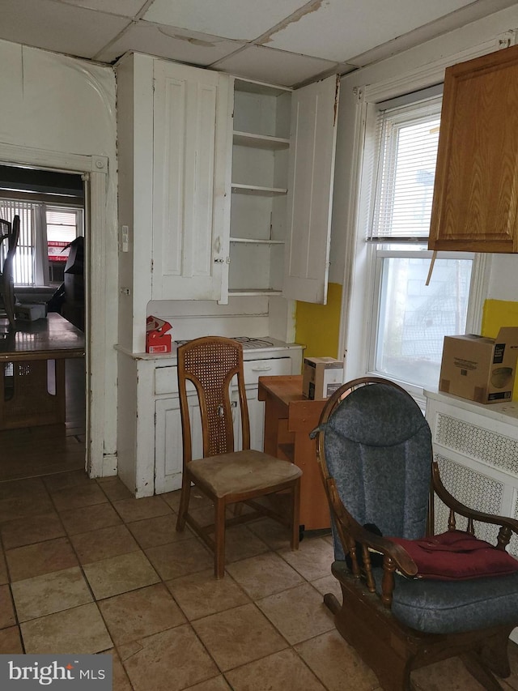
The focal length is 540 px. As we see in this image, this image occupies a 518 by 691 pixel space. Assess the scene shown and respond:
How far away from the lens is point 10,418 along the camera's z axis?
459cm

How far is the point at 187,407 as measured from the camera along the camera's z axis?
2990 mm

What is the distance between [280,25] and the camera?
2.68 meters

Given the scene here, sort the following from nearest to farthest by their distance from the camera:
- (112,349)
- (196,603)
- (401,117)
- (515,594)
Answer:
(515,594) → (196,603) → (401,117) → (112,349)

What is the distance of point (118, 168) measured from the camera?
3523 millimetres

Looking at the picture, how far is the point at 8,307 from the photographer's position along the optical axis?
528 centimetres

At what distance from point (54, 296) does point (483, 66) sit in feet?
19.8

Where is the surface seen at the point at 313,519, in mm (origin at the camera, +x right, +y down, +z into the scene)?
(309, 985, 3074)

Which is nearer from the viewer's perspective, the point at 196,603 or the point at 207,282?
the point at 196,603

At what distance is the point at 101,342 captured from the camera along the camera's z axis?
3.66m

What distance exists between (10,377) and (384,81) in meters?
3.81

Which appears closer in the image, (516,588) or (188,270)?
(516,588)

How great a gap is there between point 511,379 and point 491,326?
1.05 feet

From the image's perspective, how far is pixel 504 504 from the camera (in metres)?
2.27

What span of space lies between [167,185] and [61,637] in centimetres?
247

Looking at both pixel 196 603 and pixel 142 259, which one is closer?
pixel 196 603

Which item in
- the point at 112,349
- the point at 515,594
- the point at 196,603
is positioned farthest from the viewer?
the point at 112,349

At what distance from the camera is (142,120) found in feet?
10.6

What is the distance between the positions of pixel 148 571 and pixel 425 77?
114 inches

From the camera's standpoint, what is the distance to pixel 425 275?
120 inches

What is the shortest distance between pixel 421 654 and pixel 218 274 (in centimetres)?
243

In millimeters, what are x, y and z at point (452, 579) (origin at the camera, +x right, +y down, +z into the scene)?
(666, 803, 1866)

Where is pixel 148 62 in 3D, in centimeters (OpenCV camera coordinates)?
(-64, -165, 317)
